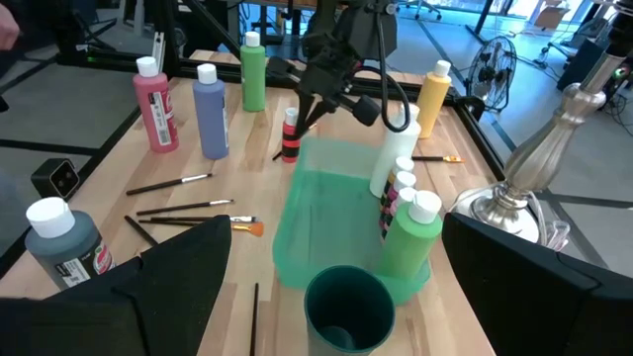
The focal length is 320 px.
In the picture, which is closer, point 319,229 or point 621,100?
point 319,229

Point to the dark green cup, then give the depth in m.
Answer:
(347,309), 0.349 m

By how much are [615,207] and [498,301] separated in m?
2.631

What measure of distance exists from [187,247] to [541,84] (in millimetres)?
4208

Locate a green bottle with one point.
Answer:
(410, 235)

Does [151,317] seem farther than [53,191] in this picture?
No

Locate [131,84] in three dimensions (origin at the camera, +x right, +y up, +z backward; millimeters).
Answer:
(-1442, 717, -2492)

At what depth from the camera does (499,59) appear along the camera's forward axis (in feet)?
7.961

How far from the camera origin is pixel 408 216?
330mm

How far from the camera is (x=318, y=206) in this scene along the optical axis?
1.708 feet

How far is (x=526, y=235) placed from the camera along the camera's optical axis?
1.525ft

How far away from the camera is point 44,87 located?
2337 mm

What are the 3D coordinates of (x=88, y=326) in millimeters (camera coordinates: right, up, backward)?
(-33, -22, -47)

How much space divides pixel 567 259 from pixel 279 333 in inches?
13.68

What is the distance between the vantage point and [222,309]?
1.238ft

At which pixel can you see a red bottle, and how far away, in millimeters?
(288, 135), 558 millimeters

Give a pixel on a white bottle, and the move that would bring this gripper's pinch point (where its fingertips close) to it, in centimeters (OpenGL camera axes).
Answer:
(393, 148), offset (10.6, 5.9, -36.6)

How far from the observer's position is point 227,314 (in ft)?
1.220

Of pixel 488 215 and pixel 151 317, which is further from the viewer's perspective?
pixel 488 215

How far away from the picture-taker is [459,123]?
30.60 inches

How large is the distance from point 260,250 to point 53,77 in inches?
115.93
